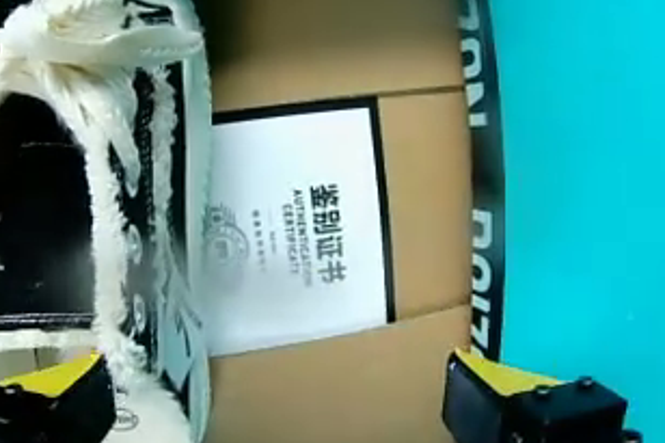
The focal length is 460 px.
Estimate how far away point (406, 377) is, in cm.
22.9
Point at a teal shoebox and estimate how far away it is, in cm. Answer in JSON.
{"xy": [627, 165], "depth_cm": 12.1}
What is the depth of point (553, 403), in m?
0.07
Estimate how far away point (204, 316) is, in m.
0.21
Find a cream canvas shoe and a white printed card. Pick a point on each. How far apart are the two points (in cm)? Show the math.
Cream canvas shoe: at (55, 208), depth ≈ 13.3 cm
White printed card: at (292, 230), depth ≈ 21.6 cm
Difference across the image ≈ 7.8 cm
Depth difference = 21.6 - 13.3 = 8.3 cm
Straight-line distance = √(difference across the image² + depth difference²) = √(7.8² + 8.3²) = 11.4 cm
